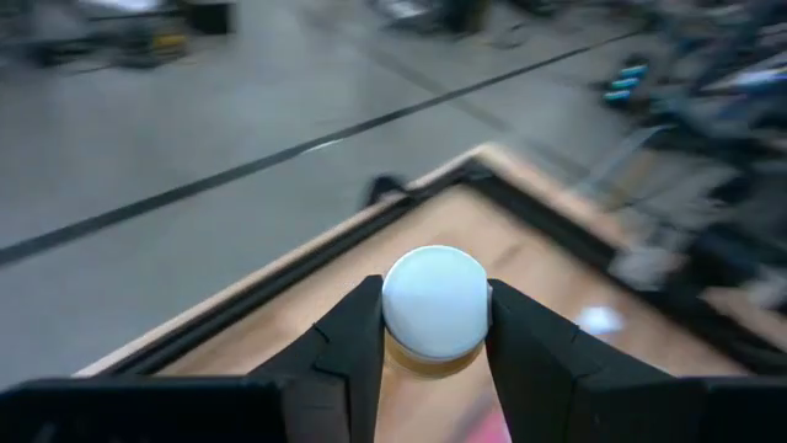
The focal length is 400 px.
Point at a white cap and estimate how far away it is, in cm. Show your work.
Position in the image: (435, 294)
Edge pixels: (435, 246), (435, 361)
Apparent size = 361 - 246 = 115 px
True size ~ 2.6 cm
Distance = focal length * true size / apparent size = 400 * 2.6 / 115 = 9.0 cm
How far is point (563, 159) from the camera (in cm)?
273.5
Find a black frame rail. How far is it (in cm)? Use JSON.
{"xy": [679, 303], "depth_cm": 54.2}
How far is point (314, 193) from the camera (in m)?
1.901
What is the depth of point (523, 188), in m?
0.689
